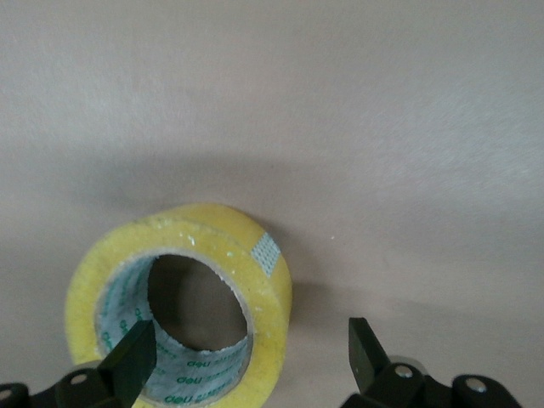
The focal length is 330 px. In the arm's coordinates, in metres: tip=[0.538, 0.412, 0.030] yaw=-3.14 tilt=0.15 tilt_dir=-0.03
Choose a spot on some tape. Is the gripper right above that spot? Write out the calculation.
Tape: at (236, 376)
Going straight down, the gripper lands at: (252, 325)
Error right in the image ≈ -0.006 m
Error up in the image ≈ -0.021 m
Image right, in the arm's axes = (cos(yaw), sin(yaw)) = (cos(-3.14), sin(-3.14)) = (-1.000, -0.002)
Image up, in the arm's axes = (-sin(yaw), cos(yaw)) = (0.002, -1.000)
Move = error right · image right + error up · image up = -0.006 · (-1.000, -0.002) + (-0.021) · (0.002, -1.000) = (0.006, 0.021) m
New position = tip + move = (0.538, 0.412) + (0.006, 0.021) = (0.544, 0.433) m
Distance to move = √(0.006² + 0.021²) = 0.022 m
Lined up (within 0.02 m)? 0.022 ≥ 0.02, so no
